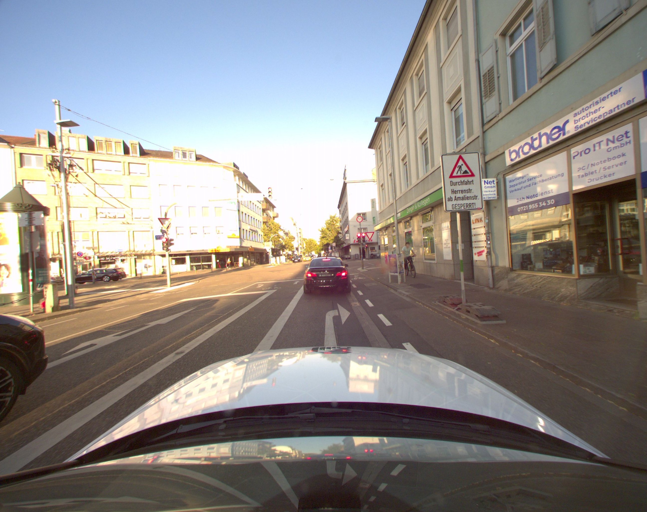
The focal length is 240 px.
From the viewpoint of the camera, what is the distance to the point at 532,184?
234 inches

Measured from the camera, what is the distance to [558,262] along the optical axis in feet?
20.6

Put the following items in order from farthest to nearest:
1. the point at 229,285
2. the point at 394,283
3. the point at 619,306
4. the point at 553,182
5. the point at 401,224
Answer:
the point at 401,224, the point at 229,285, the point at 394,283, the point at 553,182, the point at 619,306

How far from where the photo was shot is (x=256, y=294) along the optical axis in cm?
1003

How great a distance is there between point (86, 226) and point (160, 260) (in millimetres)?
9161

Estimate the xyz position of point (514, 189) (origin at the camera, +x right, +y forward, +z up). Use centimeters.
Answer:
(500, 648, 171)

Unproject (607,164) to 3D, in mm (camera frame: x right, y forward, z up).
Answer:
(5034, 4362, 1598)

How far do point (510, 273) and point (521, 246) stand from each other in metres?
0.86

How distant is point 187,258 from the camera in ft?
119

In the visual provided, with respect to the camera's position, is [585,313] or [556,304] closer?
[585,313]

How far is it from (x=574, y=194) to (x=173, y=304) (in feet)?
39.0

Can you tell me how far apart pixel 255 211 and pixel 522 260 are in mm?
50367

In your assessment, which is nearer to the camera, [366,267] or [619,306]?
[619,306]

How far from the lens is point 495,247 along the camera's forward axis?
7.40m

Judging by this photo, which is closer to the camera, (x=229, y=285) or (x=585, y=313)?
(x=585, y=313)

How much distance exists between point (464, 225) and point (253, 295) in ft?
29.2

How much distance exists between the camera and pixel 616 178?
13.9 ft

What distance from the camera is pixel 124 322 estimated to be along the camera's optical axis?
641cm

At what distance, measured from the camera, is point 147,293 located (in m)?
13.5

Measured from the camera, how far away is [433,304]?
5.92 m

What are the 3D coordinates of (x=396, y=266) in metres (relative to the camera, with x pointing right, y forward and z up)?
(2.90, 10.31, -0.51)

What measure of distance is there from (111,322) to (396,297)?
7.97m

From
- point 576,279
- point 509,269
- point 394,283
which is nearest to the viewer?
point 576,279
